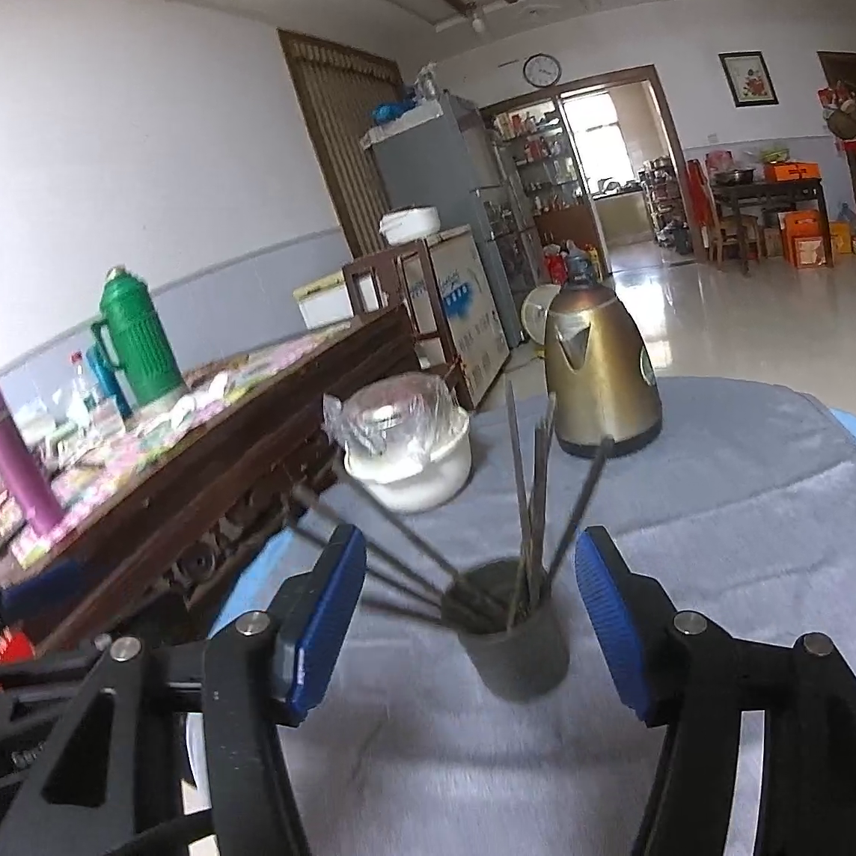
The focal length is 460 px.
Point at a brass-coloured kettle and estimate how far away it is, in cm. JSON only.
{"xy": [598, 361], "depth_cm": 53.9}
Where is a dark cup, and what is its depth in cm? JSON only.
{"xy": [523, 661], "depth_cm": 28.7}
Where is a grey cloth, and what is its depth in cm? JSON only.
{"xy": [759, 512], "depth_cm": 39.8}
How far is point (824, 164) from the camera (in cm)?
289.3
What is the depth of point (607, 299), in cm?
53.7
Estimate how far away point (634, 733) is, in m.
0.25
